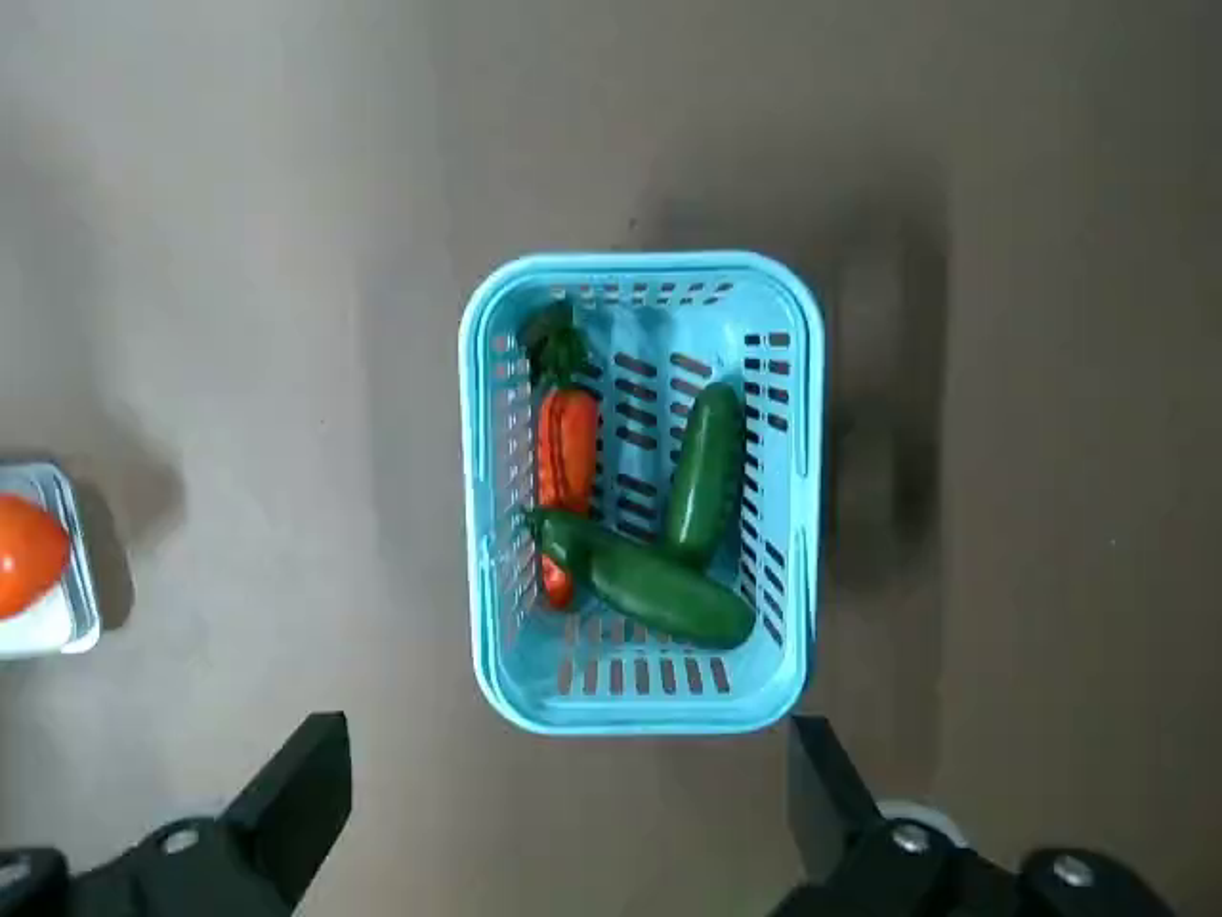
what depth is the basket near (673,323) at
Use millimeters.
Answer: 549
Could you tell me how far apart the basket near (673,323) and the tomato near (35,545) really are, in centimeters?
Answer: 46.7
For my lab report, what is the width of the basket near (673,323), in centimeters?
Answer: 19.8
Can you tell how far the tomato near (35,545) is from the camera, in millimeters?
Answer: 497
